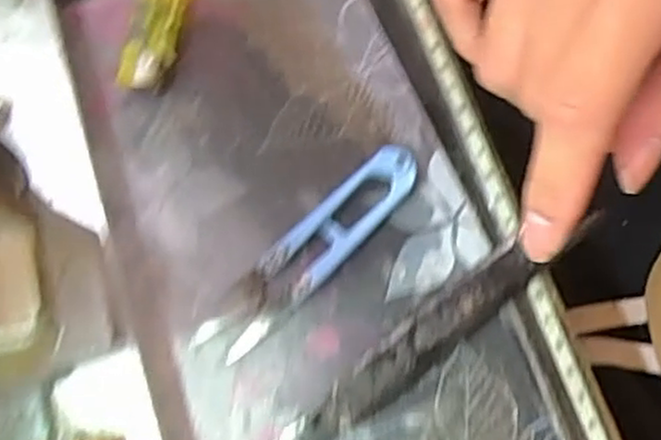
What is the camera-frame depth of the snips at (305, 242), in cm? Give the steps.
Edges: (197, 349), (401, 145)
Real size parallel to the image plane ~ 10.9 cm
Size in pixels = sqrt((401 - 197)**2 + (349 - 145)**2) = 288 px
Focal length ~ 730 px
Distance from the camera = focal length * real size / size in pixels = 730 * 10.9 / 288 = 27.6 cm
